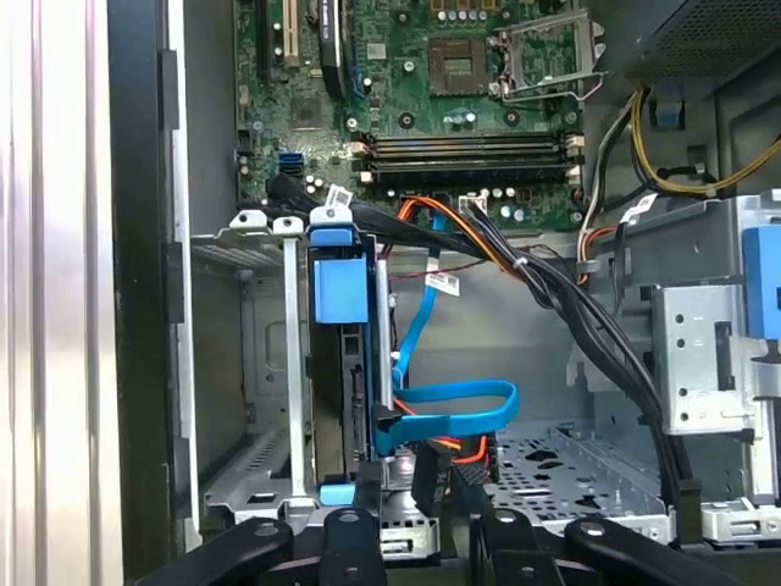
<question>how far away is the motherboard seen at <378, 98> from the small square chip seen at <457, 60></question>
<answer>62 millimeters.</answer>
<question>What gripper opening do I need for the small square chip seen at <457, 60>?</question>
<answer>41 millimeters.</answer>
